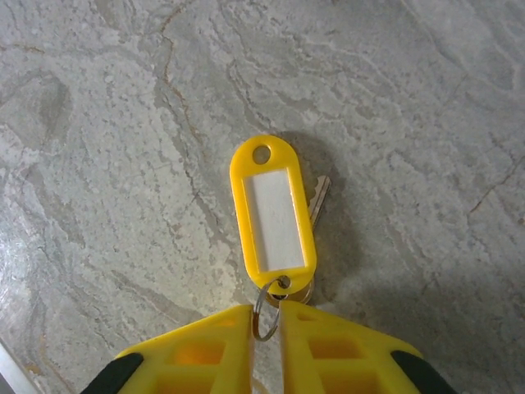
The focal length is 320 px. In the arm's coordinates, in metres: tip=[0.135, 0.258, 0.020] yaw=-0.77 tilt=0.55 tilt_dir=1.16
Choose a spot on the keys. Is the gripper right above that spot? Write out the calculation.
Keys: at (271, 209)
Spot straight below the gripper: (271, 313)
Offset right in the image ≈ 0.001 m
Offset up in the image ≈ 0.033 m
Image right, in the arm's axes = (cos(yaw), sin(yaw)) = (cos(-0.77), sin(-0.77)) = (0.718, -0.696)
Image up, in the arm's axes = (-sin(yaw), cos(yaw)) = (0.696, 0.718)
Move = offset right × image right + offset up × image up = 0.001 × (0.718, -0.696) + 0.033 × (0.696, 0.718) = (0.024, 0.023) m
New position = tip + move = (0.135, 0.258) + (0.024, 0.023) = (0.159, 0.281) m
Length of the move = √(0.024² + 0.023²) = 0.033 m
Lined up (within 0.02 m)? 0.033 ≥ 0.02, so no
